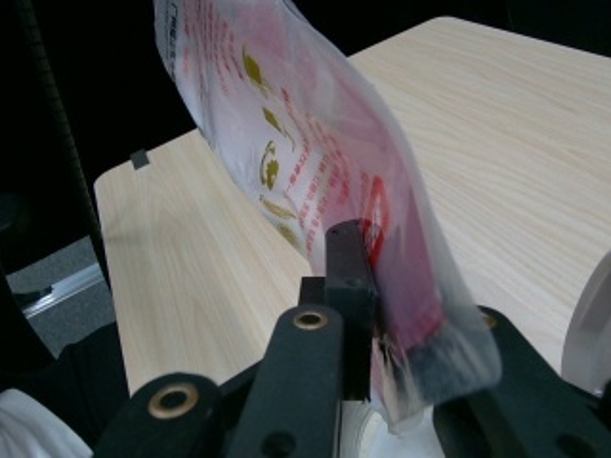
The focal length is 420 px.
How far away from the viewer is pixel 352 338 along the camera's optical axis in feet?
0.260

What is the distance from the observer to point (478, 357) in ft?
0.197

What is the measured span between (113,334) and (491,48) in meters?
0.590

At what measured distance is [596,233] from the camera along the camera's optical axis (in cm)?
30.0

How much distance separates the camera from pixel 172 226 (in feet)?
1.477

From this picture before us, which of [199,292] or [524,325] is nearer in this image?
[524,325]

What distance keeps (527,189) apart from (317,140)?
0.301 m

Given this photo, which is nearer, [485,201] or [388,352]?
[388,352]

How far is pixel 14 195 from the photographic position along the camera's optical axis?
1.506 feet

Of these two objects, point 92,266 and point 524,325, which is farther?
point 92,266

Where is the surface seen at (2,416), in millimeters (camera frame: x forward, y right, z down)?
(350, -243, 152)

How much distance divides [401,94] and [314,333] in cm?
50.0

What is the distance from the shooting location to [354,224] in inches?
4.21

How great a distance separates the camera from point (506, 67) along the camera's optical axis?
0.497 m

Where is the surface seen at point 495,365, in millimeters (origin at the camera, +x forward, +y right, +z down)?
(59, 28, 20)

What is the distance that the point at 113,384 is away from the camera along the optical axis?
40.7 centimetres

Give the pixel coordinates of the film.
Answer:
[312,144]

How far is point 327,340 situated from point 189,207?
42.2 centimetres
